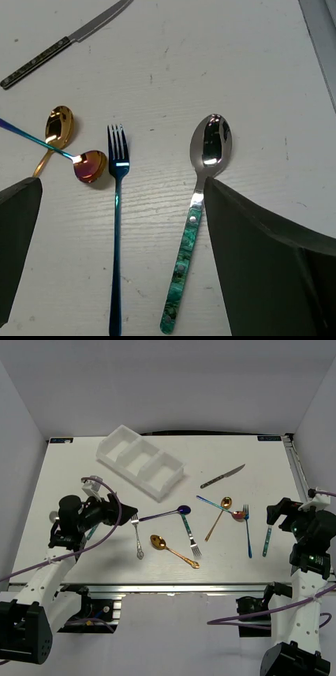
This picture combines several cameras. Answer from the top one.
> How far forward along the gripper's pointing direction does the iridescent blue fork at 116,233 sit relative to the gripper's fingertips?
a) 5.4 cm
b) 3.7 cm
a
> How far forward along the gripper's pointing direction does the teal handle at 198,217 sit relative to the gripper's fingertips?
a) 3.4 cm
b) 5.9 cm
b
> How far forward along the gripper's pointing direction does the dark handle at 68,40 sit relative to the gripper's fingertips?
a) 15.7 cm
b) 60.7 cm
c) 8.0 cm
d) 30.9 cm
d
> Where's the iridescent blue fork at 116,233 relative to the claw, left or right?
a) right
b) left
b
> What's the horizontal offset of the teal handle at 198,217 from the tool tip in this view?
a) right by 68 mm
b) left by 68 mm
a
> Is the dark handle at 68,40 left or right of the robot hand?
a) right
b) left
b
